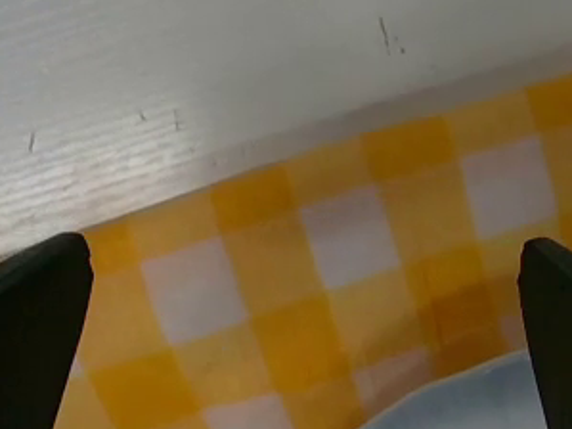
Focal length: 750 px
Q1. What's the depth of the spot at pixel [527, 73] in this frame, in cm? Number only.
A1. 22.7

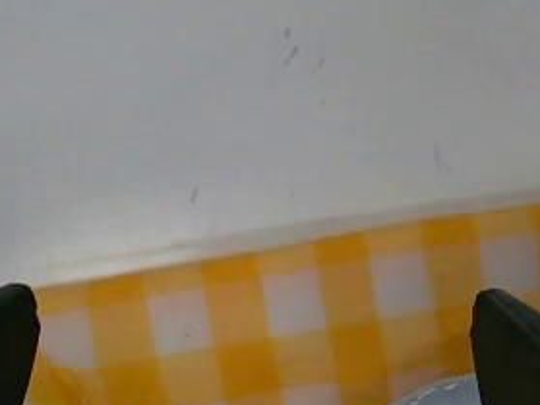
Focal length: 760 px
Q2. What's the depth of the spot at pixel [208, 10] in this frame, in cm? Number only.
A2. 36.7

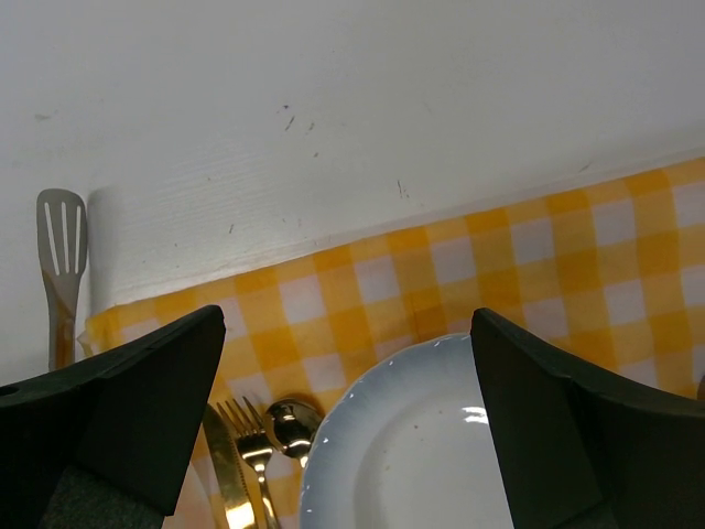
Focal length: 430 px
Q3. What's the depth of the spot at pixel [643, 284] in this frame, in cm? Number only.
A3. 27.0

